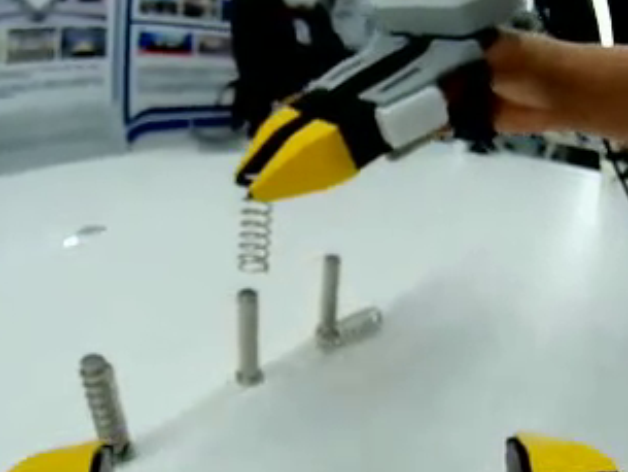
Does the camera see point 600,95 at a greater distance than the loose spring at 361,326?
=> No.
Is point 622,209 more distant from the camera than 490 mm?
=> Yes.
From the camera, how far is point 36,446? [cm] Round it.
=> In camera coordinates, point 36,446 has a depth of 17 cm.
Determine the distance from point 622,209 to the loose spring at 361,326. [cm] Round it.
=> distance from point 622,209 to the loose spring at 361,326 is roughly 83 cm
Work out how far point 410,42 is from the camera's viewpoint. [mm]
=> Seen from the camera, point 410,42 lies at a depth of 224 mm.
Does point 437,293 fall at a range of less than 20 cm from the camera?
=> No.
